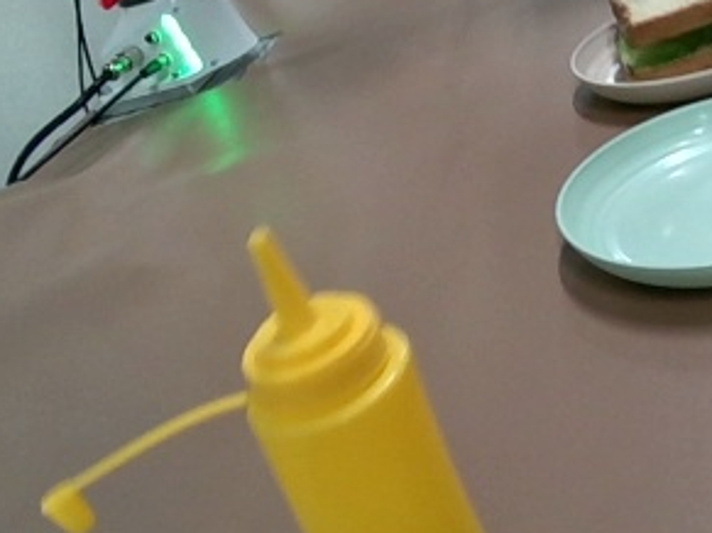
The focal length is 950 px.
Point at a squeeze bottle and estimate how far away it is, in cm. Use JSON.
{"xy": [343, 426], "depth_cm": 23.2}
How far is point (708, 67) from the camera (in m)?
0.695
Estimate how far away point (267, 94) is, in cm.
105.7
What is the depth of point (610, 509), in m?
0.371
